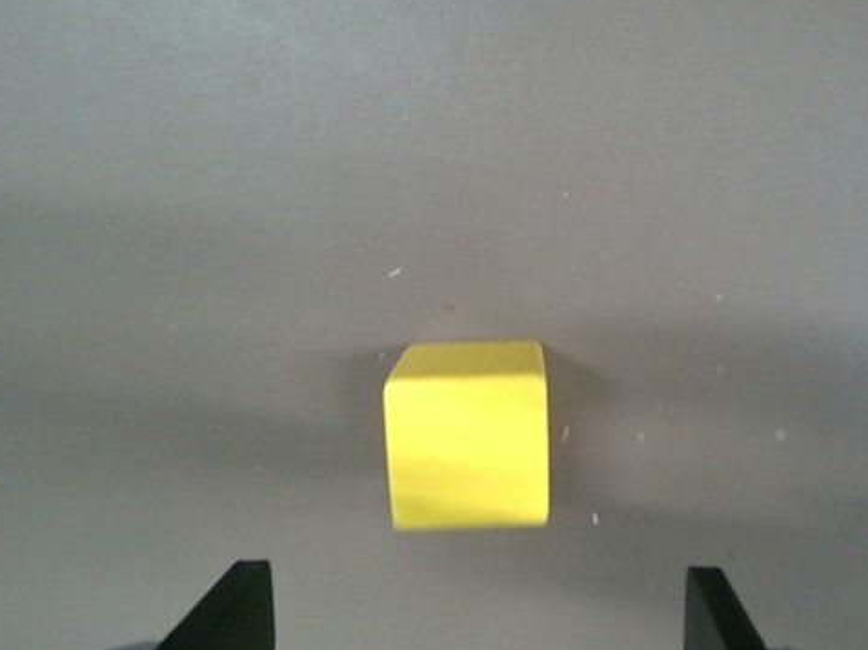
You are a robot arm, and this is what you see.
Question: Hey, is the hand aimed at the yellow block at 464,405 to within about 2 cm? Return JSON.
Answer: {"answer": false}

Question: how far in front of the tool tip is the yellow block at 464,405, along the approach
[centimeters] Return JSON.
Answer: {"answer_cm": 5.4}

